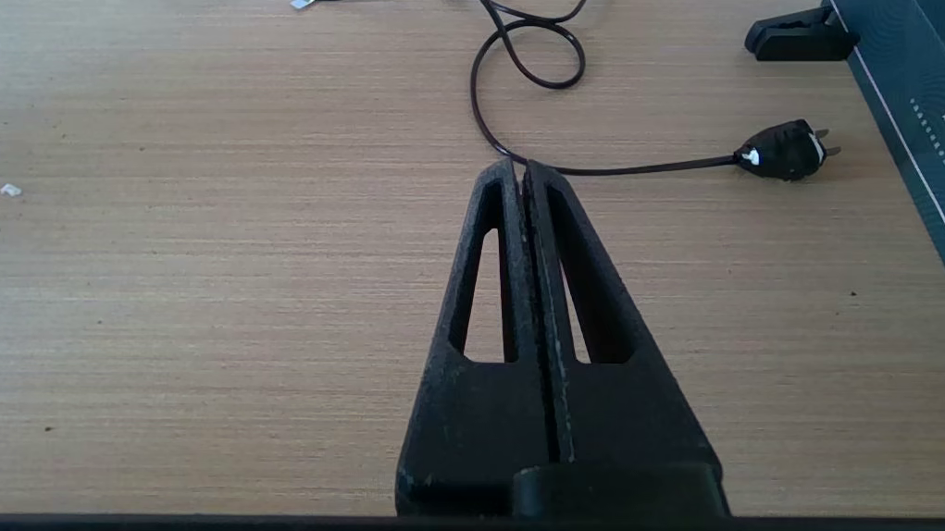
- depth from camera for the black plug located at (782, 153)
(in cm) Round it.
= 33
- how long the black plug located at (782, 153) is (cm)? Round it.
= 5
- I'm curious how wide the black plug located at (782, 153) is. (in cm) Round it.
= 3
